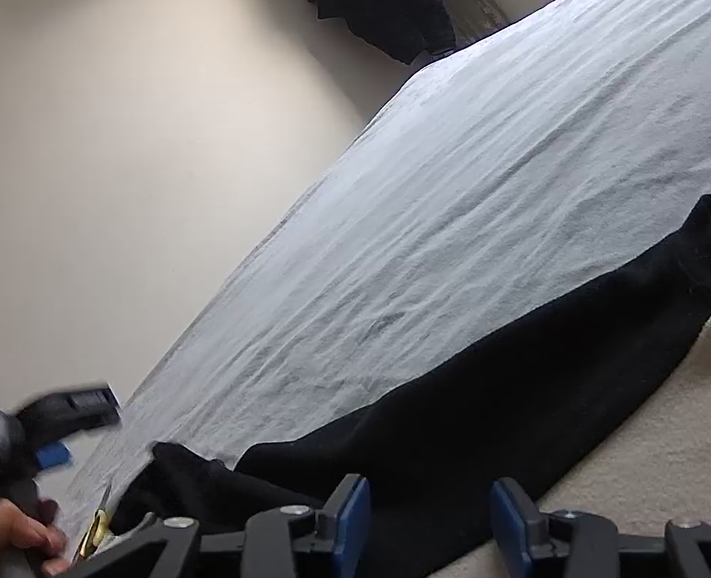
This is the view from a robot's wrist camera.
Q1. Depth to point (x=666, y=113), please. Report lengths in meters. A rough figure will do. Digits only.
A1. 0.27

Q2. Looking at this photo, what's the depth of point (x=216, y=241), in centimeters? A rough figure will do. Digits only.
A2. 182

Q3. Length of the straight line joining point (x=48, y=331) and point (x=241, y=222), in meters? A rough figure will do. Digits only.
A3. 0.77

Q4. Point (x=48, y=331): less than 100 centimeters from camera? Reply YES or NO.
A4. NO.

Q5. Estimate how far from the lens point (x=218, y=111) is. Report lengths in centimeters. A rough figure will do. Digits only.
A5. 190

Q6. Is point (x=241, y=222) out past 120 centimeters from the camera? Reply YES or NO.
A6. YES.

